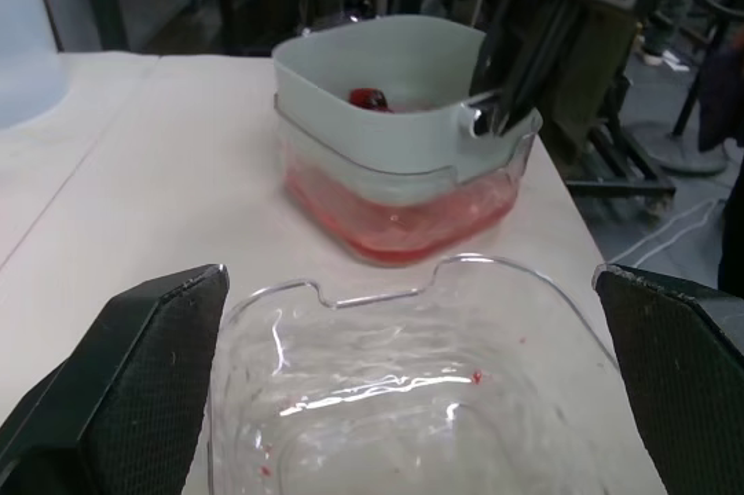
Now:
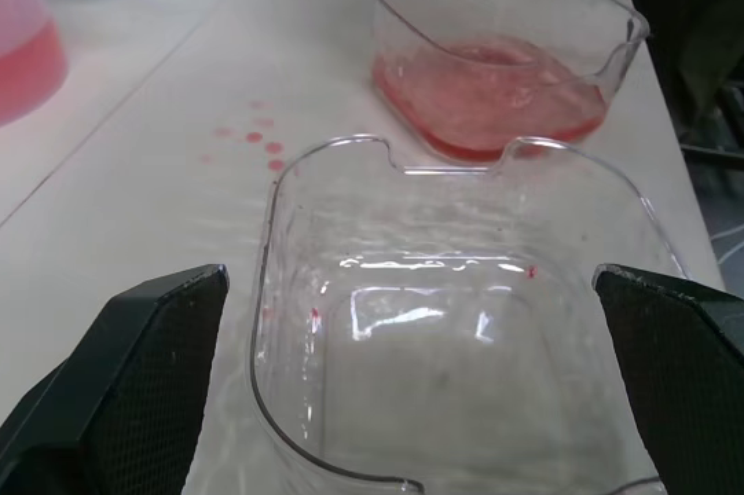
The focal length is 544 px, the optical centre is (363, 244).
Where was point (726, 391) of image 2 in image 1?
on the gripper
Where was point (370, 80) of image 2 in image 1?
[284, 188]
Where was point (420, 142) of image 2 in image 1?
[340, 250]
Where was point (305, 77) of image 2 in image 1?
[212, 195]
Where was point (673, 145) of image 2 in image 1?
[574, 215]
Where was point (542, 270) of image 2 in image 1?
[487, 372]
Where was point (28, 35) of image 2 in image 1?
out of view
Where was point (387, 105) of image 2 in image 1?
[300, 214]
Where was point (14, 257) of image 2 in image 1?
out of view
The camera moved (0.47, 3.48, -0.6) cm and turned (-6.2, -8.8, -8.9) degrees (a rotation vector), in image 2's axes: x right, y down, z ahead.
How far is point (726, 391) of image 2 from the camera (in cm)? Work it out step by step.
Same point in image 1: it moves with the camera, so can't triangulate
Depth ≈ 6.5 cm
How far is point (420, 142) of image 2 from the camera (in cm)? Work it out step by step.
Same point in image 1: (340, 250)
Lens distortion: small
With the camera's turn undone = (340, 250) rotated by (6.2, 8.8, 8.9) degrees = (428, 194)
Parallax in y = 194 − 142 = 52 px
Pixels from centre = 194 − 244 = -50 px
Depth = (focal length × move down − pixels from centre × move ahead) / parallax = (544 × 3.48 − (-50) × (-0.6)) / 52 = (1893.12 − 30) / 52 = 1863.12 / 52 = 35.8 cm
